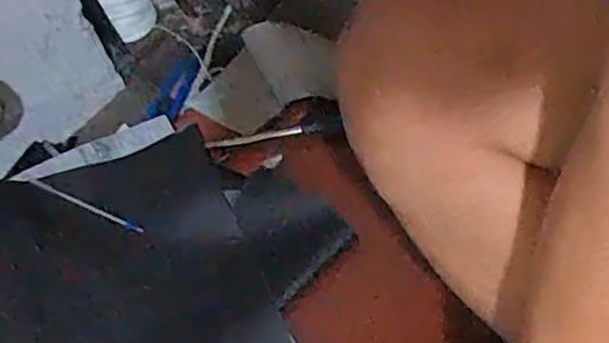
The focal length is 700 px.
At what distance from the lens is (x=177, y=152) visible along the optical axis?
710 millimetres

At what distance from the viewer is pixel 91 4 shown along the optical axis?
0.743 meters

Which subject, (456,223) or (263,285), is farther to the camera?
(263,285)

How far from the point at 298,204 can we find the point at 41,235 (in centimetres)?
24.2

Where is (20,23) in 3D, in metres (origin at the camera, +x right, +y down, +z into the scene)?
(-0.261, -0.135, 0.668)

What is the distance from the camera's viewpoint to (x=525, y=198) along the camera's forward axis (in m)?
0.380

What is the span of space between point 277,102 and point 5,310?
1.067ft

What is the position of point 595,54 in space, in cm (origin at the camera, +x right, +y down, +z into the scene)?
(14.8, -5.9, 34.8)

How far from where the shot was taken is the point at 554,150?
36.8cm

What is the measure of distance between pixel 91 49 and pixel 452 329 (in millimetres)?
460

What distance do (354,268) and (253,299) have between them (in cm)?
9.7

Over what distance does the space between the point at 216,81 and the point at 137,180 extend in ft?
0.481

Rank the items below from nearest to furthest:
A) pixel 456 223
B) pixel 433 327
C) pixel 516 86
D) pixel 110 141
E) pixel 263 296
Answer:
1. pixel 516 86
2. pixel 456 223
3. pixel 433 327
4. pixel 263 296
5. pixel 110 141

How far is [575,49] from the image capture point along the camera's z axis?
1.161ft

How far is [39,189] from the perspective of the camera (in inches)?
26.62

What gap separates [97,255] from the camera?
66.6cm

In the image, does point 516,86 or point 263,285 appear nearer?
point 516,86

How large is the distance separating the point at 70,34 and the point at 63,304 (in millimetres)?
266

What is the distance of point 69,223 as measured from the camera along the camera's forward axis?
0.673 meters

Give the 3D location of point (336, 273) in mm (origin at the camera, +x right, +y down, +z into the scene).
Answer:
(29, 93, 630)

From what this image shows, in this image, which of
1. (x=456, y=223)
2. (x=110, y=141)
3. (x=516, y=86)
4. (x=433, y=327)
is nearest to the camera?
(x=516, y=86)

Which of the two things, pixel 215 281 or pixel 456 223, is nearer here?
pixel 456 223

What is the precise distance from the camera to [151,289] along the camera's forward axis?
0.656m
